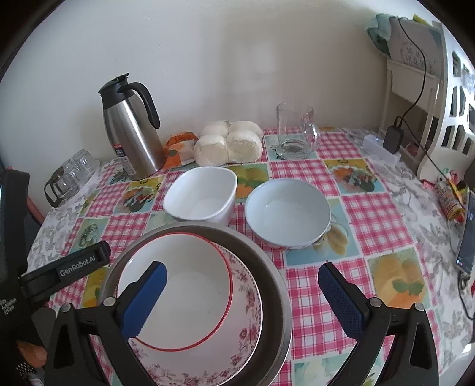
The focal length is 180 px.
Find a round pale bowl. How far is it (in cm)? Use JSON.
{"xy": [288, 211], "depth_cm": 26.2}
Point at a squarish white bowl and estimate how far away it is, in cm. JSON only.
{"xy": [202, 193], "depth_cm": 32.7}
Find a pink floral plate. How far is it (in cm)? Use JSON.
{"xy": [246, 309], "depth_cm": 16.9}
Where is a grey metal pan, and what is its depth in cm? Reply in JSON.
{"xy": [273, 276], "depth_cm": 16.9}
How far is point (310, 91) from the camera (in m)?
0.447
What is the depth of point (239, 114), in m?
0.516
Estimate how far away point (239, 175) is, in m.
0.370
